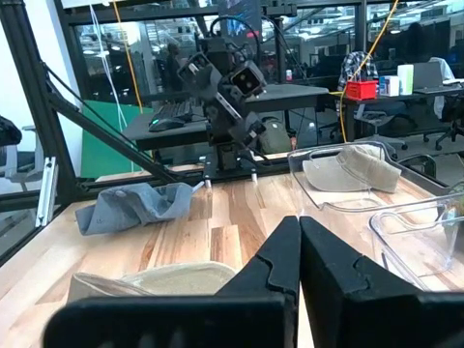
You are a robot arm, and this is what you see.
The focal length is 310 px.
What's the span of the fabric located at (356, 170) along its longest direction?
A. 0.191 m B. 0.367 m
A.
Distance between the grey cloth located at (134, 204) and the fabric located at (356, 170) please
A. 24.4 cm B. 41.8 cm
B.
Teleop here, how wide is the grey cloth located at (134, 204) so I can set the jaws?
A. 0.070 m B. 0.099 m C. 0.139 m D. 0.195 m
A.
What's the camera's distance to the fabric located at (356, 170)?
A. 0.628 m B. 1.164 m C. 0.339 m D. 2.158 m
A.
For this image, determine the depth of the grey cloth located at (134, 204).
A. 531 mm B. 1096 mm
A.
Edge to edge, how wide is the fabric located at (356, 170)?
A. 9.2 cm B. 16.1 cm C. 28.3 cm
A.
